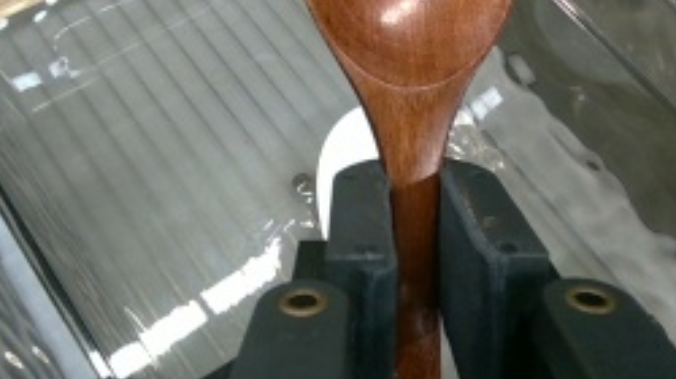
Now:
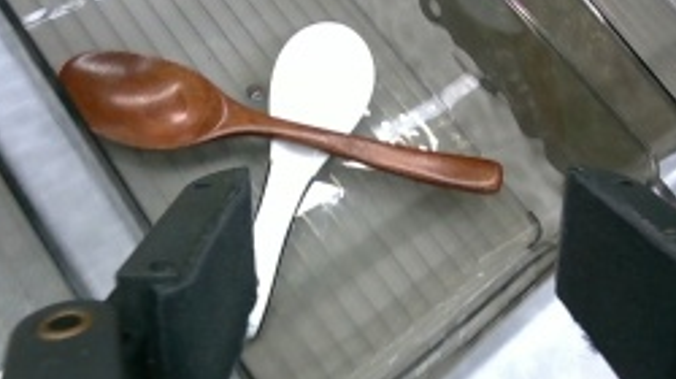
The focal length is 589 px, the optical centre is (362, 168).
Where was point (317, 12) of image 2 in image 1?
hidden
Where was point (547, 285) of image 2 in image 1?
out of view
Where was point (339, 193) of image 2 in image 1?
hidden
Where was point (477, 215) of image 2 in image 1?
hidden
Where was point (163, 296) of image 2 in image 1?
on the gripper
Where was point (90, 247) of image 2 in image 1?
out of view
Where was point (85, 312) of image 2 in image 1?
on the gripper
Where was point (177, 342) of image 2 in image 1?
on the gripper
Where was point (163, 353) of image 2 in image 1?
on the gripper
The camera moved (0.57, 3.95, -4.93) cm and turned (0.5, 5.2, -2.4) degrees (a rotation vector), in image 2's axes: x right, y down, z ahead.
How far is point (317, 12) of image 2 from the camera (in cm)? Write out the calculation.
Match in image 1: hidden, so can't triangulate
Depth ≈ 29.0 cm
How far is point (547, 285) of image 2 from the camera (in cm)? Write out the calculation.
Match in image 1: out of view, so can't triangulate
Depth ≈ 26.1 cm
